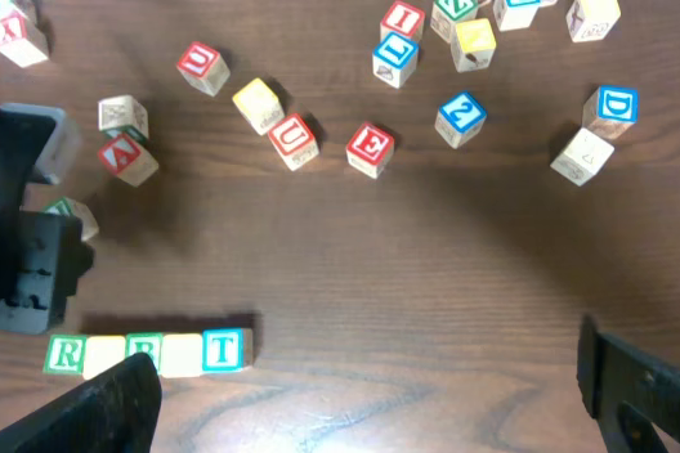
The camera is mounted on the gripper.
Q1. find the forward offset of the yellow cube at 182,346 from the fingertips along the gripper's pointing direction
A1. Still 17.3 centimetres.

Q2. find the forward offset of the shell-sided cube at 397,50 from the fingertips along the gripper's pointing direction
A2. Still 32.4 centimetres.

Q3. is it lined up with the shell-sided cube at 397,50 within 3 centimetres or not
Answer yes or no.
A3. no

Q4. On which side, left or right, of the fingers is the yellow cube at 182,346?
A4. The yellow cube at 182,346? left.

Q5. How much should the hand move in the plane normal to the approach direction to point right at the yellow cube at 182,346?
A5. Move 13.4 centimetres left and 13.7 centimetres down.

